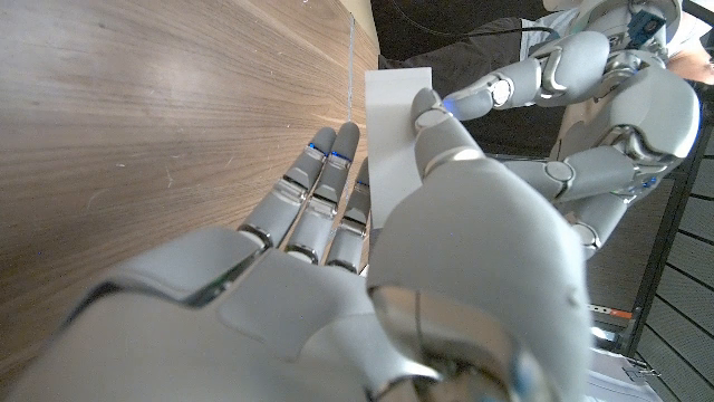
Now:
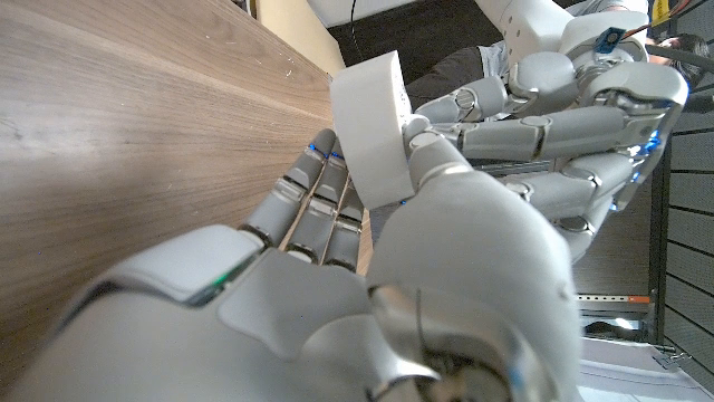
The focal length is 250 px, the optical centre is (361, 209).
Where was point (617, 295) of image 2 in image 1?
[601, 306]
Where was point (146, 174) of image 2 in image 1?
[124, 72]
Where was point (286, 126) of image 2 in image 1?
[295, 61]
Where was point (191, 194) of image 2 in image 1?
[177, 109]
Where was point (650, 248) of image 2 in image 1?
[646, 267]
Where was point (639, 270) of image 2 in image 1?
[629, 287]
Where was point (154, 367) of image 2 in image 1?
on the gripper
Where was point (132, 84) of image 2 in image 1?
out of view
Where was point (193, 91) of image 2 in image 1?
out of view
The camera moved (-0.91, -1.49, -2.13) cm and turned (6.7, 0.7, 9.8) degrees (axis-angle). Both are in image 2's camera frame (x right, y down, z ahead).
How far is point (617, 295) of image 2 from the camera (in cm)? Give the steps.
In image 1: (601, 306)
Lens distortion: small, but non-square pixels can throw off triangulation
Depth by eye ≈ 183.4 cm
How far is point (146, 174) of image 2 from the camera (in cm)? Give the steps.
In image 1: (124, 72)
Lens distortion: small, but non-square pixels can throw off triangulation
Depth by eye ≈ 22.9 cm
